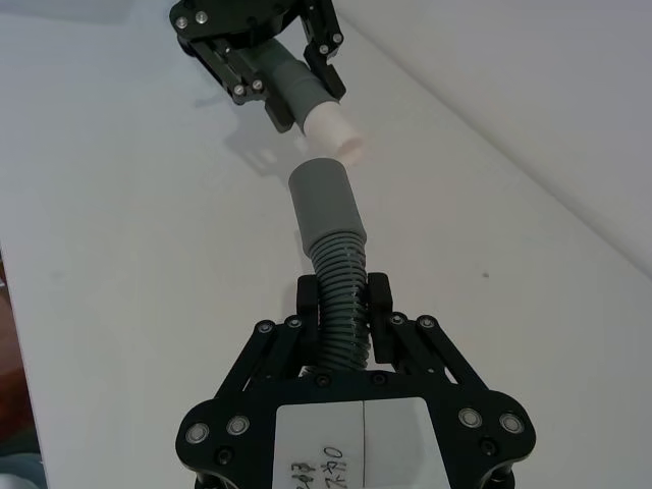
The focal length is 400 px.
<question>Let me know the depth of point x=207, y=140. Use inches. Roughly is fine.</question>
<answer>15 in</answer>
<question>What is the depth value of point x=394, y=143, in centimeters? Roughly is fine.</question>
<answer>40 cm</answer>
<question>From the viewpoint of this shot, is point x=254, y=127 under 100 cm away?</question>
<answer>Yes</answer>
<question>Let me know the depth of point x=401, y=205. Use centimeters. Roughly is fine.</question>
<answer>35 cm</answer>
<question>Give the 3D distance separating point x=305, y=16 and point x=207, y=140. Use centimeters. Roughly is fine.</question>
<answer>19 cm</answer>
